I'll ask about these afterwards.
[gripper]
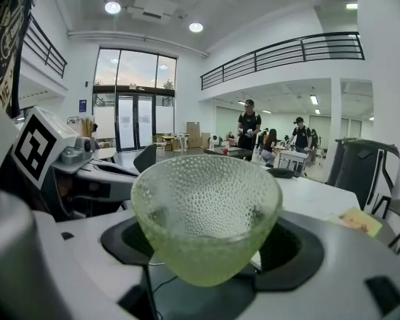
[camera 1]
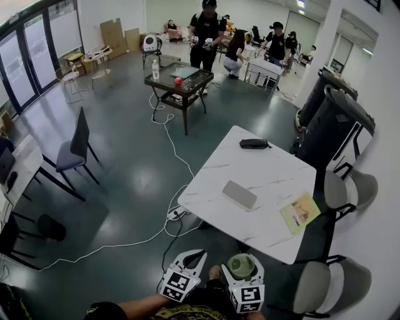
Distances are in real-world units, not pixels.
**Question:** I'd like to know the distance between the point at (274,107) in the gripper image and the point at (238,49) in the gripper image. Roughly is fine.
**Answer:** 3.4 m

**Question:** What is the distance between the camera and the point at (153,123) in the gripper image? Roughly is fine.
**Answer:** 5.0 m

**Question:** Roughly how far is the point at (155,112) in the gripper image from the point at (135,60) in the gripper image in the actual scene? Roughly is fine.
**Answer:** 2.6 m

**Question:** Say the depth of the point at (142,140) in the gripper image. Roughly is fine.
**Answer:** 5.0 m

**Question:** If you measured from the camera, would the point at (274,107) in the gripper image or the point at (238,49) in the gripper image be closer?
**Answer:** the point at (238,49) in the gripper image

